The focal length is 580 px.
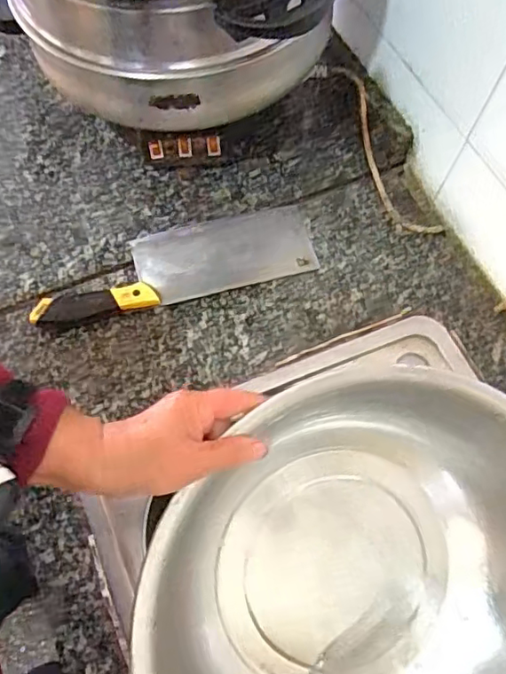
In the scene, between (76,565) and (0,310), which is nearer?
(76,565)

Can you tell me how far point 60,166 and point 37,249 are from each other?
12.1 centimetres

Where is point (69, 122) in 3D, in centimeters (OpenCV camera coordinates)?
(-22.9, -26.8, 71.0)

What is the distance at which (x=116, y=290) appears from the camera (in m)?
0.59

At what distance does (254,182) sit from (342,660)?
1.681 feet

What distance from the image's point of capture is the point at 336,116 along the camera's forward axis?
0.72m

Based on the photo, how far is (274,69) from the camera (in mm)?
542

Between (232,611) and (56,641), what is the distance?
0.16 meters

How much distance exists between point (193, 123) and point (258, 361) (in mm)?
245

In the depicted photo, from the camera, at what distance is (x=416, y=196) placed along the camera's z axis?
2.338 ft

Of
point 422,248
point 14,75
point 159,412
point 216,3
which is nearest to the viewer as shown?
point 159,412

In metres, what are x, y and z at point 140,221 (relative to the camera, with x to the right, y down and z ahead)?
(-0.128, -0.132, 0.652)

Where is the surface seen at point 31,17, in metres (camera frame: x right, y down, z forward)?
(-0.200, -0.289, 0.512)

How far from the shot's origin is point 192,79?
51.9 cm

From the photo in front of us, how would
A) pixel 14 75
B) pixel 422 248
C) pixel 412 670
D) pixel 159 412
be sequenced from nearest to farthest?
pixel 159 412, pixel 412 670, pixel 422 248, pixel 14 75

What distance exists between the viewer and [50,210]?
65.0 cm

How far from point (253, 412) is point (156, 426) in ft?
0.24

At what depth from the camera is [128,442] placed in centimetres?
38.0

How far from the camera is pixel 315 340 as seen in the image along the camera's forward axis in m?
0.60

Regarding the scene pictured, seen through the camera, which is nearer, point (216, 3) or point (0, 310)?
point (216, 3)

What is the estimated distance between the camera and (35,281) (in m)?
0.61

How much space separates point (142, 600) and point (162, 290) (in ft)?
1.03

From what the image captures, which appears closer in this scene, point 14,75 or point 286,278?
point 286,278
